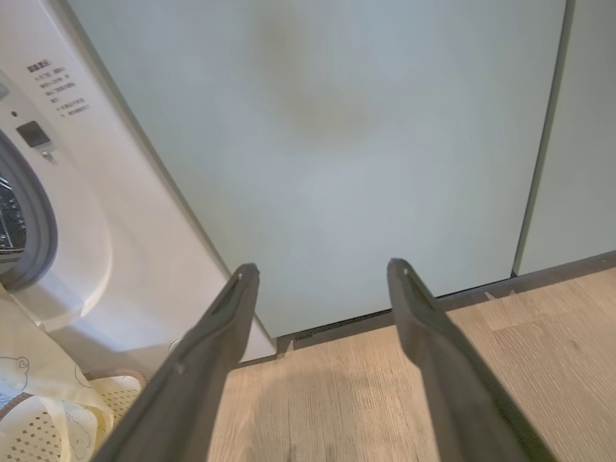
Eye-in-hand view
How much distance separates the camera from point [167, 70]? approx. 26.7 centimetres
Range to the washer at pixel [127, 212]? approx. 35.2 centimetres
Tell me the distance from the viewpoint to point [601, 110]. approx. 31.8 centimetres
For point [408, 434] and point [543, 120], whose distance to the camera is larger? point [408, 434]
